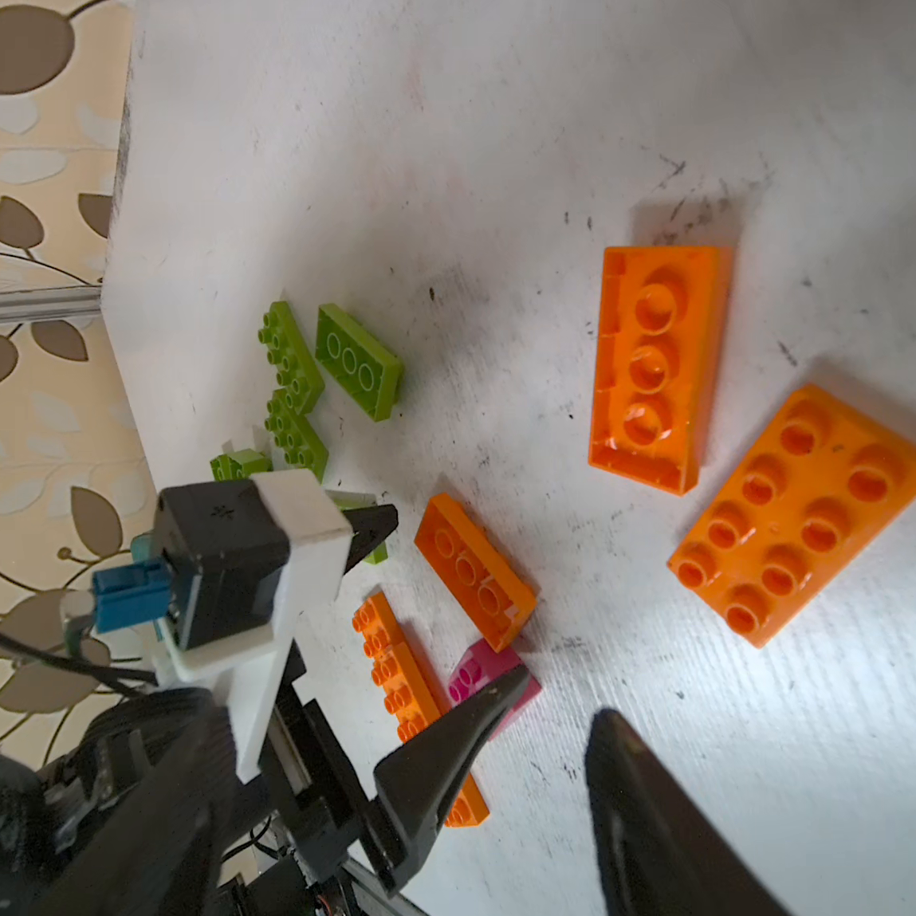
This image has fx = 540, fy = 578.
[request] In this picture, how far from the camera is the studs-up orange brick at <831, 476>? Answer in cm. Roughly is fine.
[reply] I'd estimate 13 centimetres.
